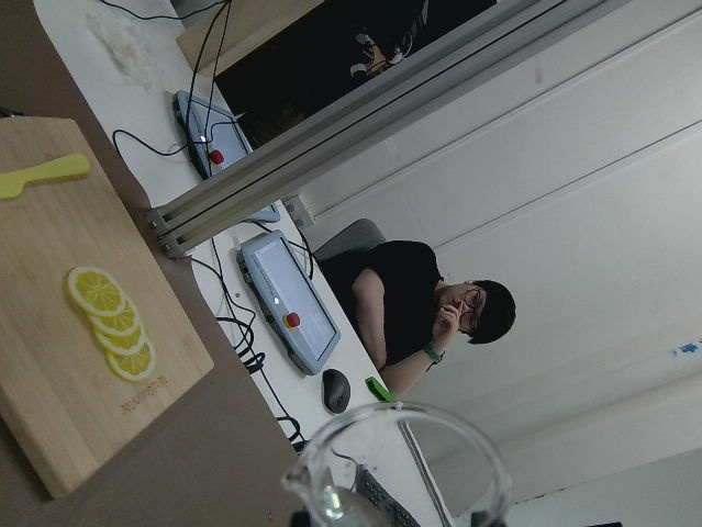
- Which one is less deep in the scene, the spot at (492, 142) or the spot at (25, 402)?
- the spot at (25, 402)
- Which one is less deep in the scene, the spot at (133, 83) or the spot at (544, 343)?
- the spot at (133, 83)
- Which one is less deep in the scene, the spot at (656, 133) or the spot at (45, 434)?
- the spot at (45, 434)
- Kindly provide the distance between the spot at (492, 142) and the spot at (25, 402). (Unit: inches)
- 89.0 inches
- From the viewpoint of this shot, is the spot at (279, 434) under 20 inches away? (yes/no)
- no
